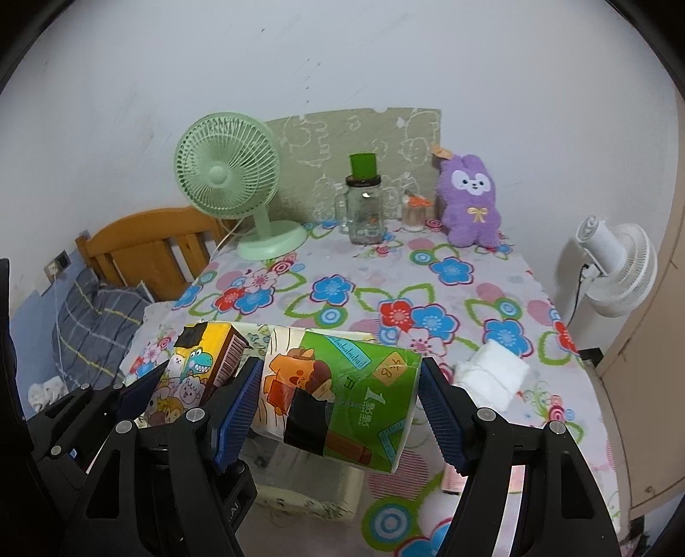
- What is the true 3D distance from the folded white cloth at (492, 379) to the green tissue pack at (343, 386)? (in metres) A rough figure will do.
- 0.22 m
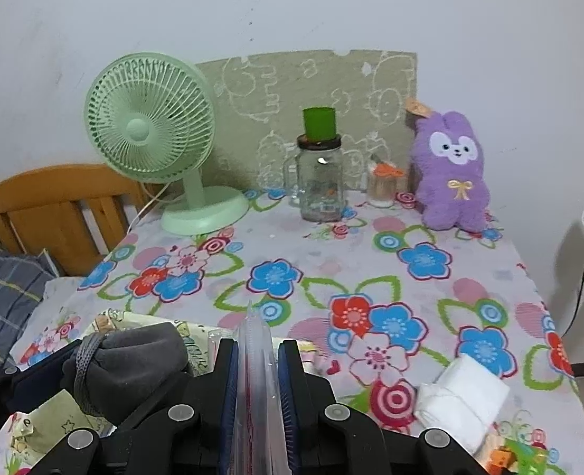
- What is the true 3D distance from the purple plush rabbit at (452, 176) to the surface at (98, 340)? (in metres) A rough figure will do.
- 0.53 m
